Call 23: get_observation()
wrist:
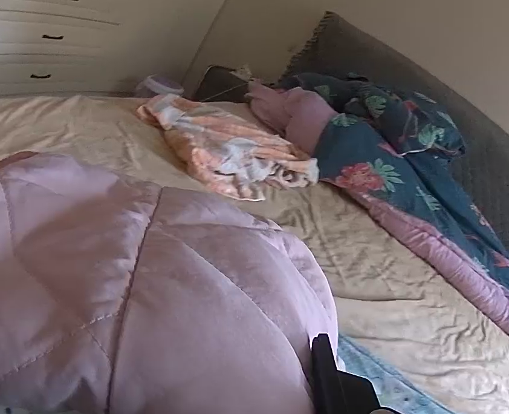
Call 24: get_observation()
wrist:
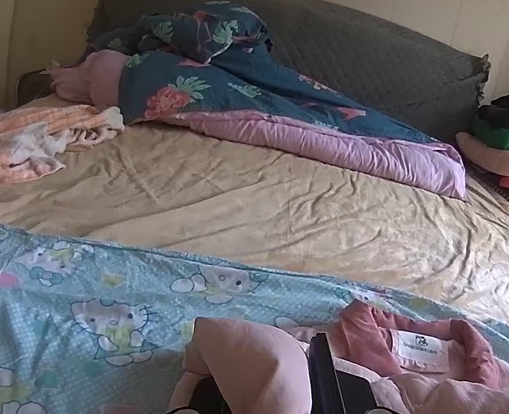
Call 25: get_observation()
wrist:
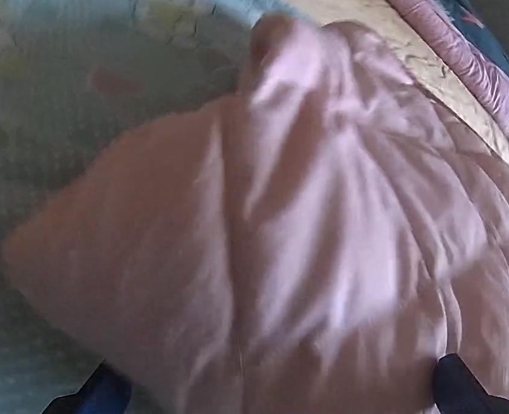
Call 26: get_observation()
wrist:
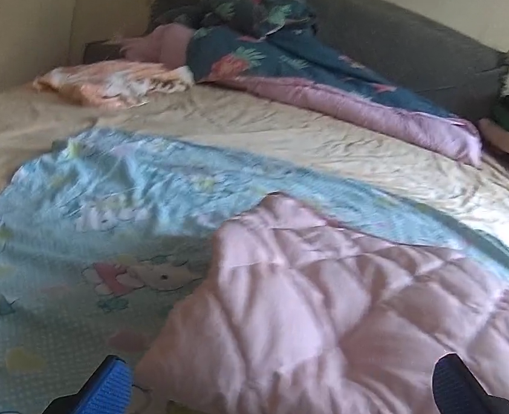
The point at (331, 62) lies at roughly 150 cm from the camera.
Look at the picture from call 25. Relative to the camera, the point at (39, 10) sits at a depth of 22 cm.
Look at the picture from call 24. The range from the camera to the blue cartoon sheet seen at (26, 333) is 35 cm.
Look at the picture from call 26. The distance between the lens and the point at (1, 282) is 33 cm.
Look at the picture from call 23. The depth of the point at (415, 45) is 188 cm.
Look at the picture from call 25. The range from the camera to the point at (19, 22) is 20 cm.
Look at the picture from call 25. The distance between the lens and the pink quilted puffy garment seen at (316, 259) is 10 cm.
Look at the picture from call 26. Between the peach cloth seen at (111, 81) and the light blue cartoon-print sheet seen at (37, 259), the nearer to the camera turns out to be the light blue cartoon-print sheet.
